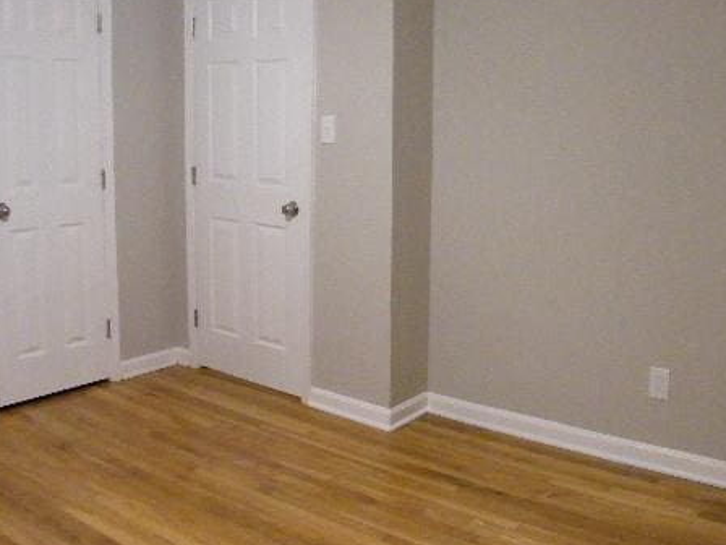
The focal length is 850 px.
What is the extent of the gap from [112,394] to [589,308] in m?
2.32

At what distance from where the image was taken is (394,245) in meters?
3.72

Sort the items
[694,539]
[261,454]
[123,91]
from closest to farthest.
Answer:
[694,539] < [261,454] < [123,91]

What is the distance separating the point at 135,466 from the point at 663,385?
211cm

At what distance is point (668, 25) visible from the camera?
3.18m

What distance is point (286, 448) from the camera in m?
3.61

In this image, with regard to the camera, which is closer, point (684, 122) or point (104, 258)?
point (684, 122)

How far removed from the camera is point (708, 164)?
316cm

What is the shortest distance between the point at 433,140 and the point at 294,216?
0.75 metres

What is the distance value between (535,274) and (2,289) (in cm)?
240

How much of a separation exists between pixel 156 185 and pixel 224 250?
20.8 inches

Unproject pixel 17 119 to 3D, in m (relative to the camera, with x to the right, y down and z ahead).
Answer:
(-1.58, -0.70, 3.80)

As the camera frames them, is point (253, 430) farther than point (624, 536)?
Yes

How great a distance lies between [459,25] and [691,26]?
0.98m

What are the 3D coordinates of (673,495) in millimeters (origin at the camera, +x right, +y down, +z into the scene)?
(1140, 818, 3218)

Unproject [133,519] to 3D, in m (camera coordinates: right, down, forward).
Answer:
(-0.80, 0.86, 2.97)

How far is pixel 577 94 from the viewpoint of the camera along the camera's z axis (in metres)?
3.42

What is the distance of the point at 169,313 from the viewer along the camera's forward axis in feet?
15.1

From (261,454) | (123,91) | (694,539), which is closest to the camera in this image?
(694,539)

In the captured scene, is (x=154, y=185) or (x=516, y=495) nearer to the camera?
(x=516, y=495)

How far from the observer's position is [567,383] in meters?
3.63

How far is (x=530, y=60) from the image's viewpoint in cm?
353

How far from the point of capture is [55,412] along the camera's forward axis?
12.9ft
